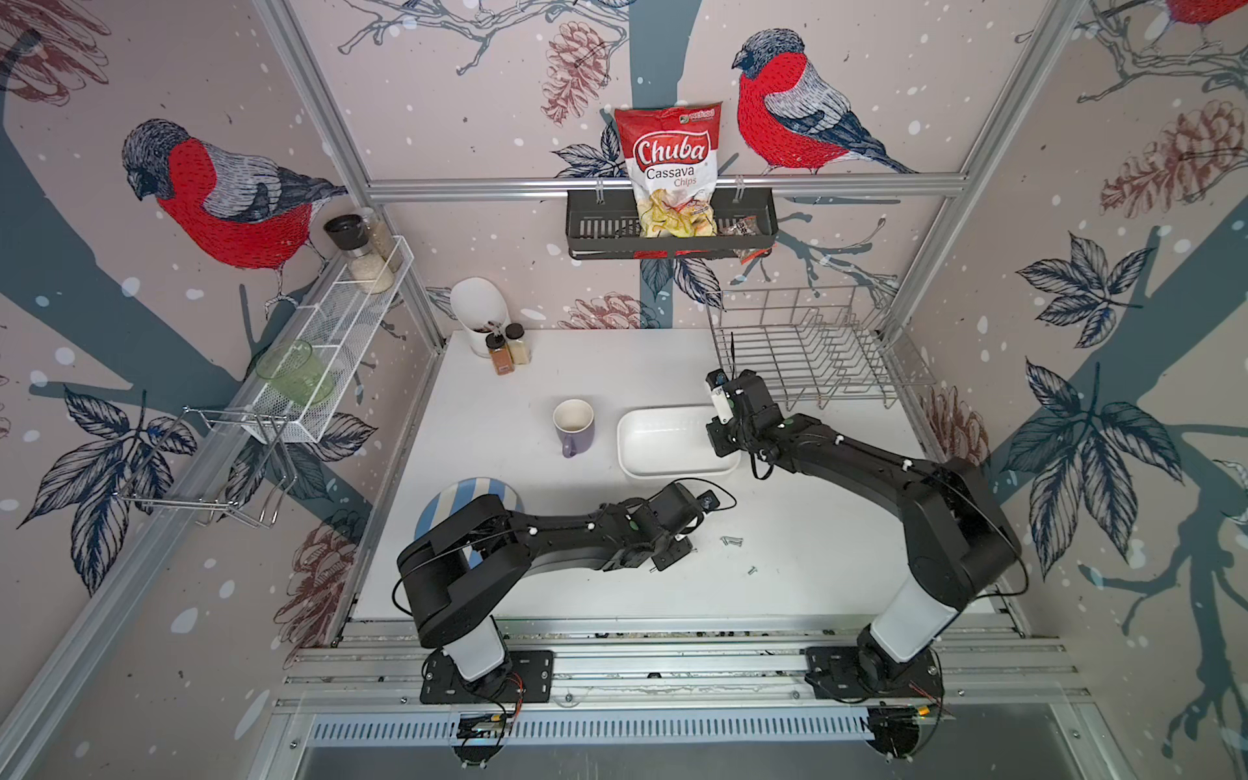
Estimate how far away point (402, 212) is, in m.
1.015
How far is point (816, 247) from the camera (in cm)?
112.1
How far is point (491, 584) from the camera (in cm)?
44.3
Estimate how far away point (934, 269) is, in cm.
108.1
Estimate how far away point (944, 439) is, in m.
1.063
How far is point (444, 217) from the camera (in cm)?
102.6
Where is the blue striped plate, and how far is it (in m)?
(454, 497), 0.950 m
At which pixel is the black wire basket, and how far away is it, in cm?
(599, 227), 95.2 cm
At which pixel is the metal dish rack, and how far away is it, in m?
(825, 347), 1.129 m
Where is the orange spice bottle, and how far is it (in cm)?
(504, 362), 113.0 cm
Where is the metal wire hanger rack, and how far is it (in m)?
(237, 464), 0.681 m
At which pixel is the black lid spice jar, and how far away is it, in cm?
(350, 233), 79.9 cm
